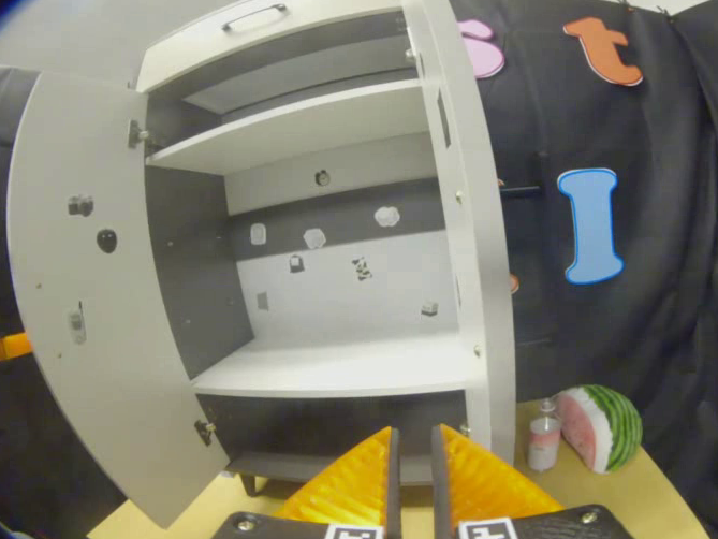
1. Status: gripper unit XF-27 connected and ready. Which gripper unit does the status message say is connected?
XF-27
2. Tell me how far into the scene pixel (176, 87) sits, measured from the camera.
45.2 cm
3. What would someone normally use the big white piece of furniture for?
Storing things
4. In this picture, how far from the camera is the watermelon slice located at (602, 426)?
46.0 cm
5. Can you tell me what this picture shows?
A gripper with orange fingers faces an open white cabinet with small stickers inside, with a bottle, a watermelon-like object and colorful letters on black cloth to the right.
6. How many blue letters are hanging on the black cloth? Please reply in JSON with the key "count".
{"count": 1}
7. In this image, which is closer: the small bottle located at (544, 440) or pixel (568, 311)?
the small bottle located at (544, 440)
